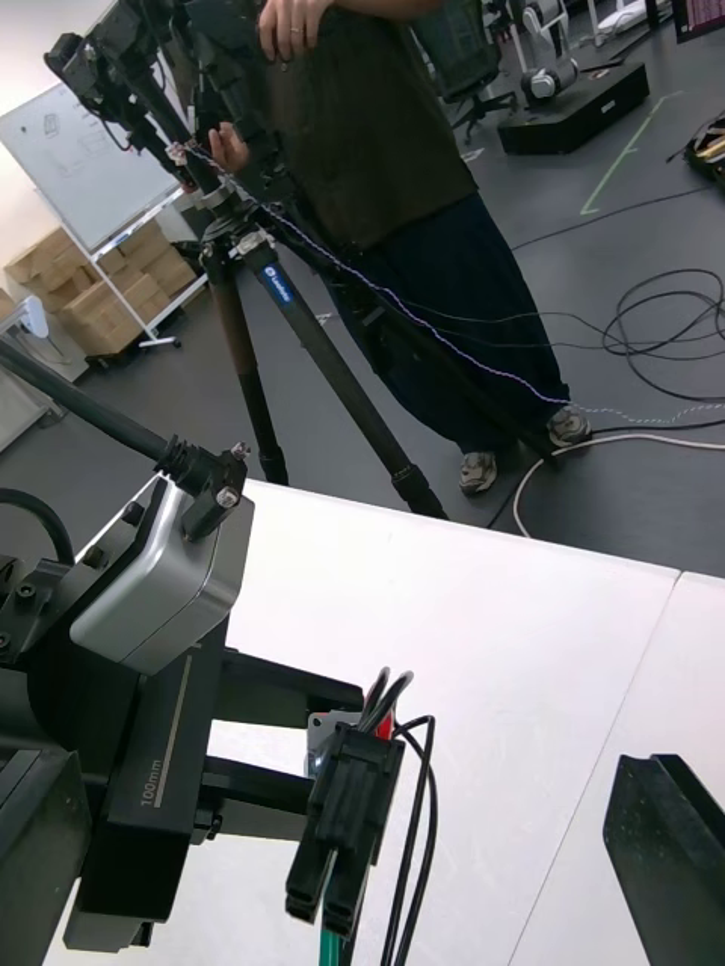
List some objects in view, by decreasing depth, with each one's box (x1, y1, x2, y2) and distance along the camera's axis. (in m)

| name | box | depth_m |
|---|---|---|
| cardboard box | [147, 248, 196, 297] | 4.721 |
| cardboard box | [124, 275, 171, 323] | 4.615 |
| cardboard box | [119, 222, 171, 270] | 4.588 |
| cardboard box | [29, 246, 88, 293] | 4.462 |
| cardboard box | [98, 248, 127, 276] | 4.435 |
| cardboard box | [5, 228, 77, 285] | 4.361 |
| whiteboard | [0, 85, 178, 251] | 3.933 |
| black office chair | [411, 0, 517, 143] | 3.634 |
| black camera tripod | [47, 0, 556, 519] | 0.748 |

